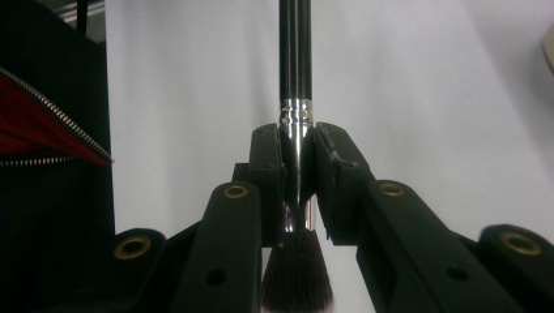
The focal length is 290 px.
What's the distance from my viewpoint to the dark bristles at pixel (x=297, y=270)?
0.088 m or so.
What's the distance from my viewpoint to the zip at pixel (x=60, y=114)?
0.191 m or so.
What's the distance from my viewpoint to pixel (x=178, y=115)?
0.214 m or so.
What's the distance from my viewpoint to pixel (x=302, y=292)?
0.085 m or so.
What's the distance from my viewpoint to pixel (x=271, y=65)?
0.215 m or so.
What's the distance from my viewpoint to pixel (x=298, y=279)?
0.086 m or so.
